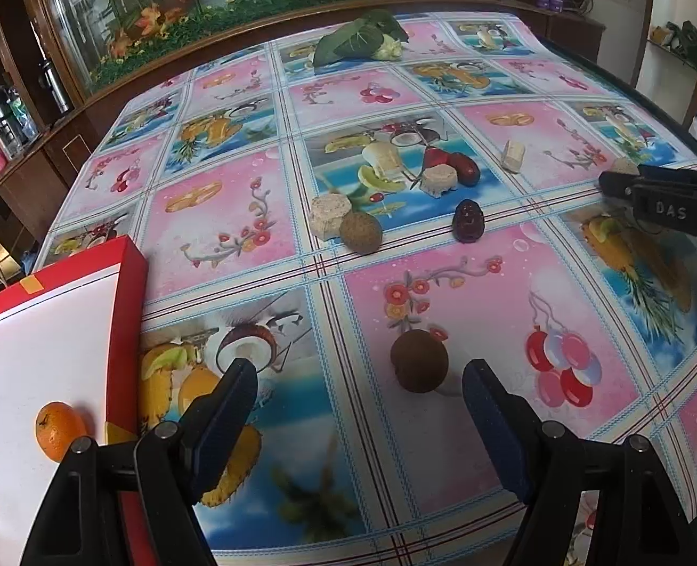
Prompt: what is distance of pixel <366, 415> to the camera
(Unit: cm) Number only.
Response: 13.3

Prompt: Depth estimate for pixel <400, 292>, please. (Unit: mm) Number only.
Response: 165

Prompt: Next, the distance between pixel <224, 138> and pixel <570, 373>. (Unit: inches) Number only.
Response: 13.4

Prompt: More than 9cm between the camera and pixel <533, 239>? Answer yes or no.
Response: yes

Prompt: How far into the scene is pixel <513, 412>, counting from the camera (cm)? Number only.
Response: 7.8

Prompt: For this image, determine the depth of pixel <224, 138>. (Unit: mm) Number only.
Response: 291

